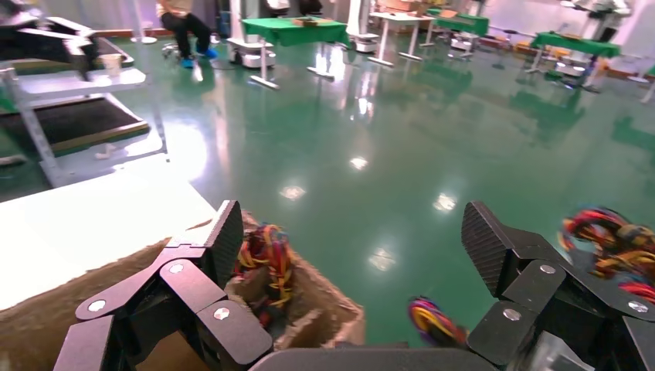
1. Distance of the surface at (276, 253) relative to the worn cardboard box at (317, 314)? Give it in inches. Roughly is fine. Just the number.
3
